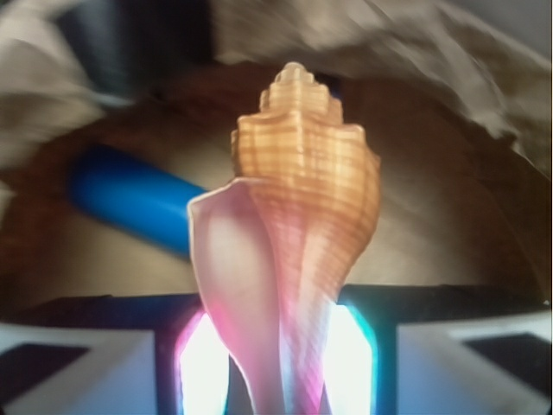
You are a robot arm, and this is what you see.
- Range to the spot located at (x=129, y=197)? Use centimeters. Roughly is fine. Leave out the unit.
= 13
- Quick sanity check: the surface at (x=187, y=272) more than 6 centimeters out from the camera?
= yes
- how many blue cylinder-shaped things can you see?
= There is one blue cylinder-shaped thing.
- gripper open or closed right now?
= Open, jaws apart
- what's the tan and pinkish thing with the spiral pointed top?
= It's a seashell.
